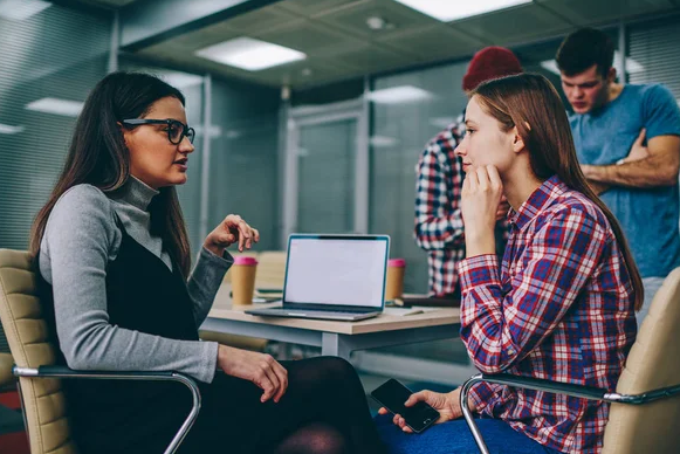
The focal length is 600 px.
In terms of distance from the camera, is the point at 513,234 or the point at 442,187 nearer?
the point at 513,234

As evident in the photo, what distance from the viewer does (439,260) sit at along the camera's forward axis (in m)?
2.50

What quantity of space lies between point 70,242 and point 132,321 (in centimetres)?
21

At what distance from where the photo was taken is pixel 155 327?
4.31ft

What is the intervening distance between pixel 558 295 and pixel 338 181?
5250mm

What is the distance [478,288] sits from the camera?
119cm

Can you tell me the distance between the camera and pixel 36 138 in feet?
15.2

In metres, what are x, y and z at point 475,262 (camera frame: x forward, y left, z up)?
(1.21, -0.27, -0.07)

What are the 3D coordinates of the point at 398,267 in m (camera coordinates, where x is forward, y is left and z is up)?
(2.30, -0.22, -0.15)

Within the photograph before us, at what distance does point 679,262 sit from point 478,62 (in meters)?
1.16

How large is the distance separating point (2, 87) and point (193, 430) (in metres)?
4.12

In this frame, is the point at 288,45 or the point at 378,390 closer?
the point at 378,390

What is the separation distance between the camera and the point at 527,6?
4.27m

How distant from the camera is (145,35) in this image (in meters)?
4.79

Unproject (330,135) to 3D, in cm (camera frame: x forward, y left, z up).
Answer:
(636, 10, 97)

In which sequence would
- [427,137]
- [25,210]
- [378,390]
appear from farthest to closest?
[427,137] > [25,210] > [378,390]

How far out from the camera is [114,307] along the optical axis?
1266 mm

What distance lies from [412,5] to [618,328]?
12.2 ft

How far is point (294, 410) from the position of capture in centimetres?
137

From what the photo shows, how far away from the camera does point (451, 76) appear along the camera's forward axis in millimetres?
5452

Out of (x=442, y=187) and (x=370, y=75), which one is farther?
(x=370, y=75)

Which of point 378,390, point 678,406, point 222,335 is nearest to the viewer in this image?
point 678,406

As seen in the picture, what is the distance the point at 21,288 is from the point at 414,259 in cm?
447
